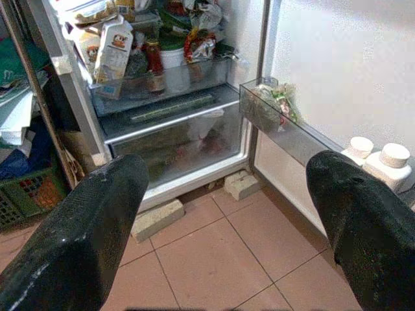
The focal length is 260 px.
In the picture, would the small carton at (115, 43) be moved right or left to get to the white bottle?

Right.

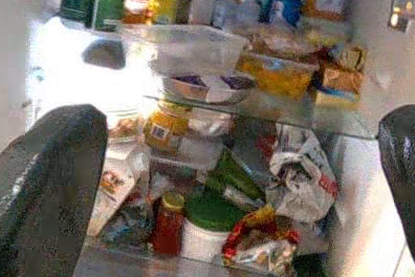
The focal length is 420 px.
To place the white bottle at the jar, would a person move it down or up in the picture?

Down.

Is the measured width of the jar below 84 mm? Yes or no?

Yes.

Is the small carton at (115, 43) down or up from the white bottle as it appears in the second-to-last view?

Up.

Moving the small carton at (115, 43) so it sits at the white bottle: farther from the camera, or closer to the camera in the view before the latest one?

Closer.

